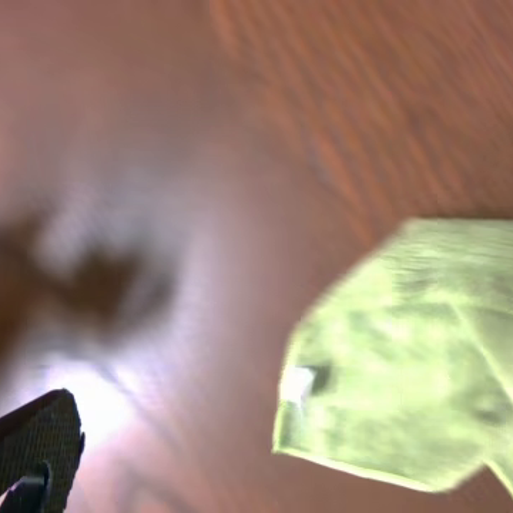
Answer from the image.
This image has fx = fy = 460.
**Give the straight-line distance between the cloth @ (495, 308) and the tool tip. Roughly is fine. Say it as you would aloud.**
Twenty-two centimetres.

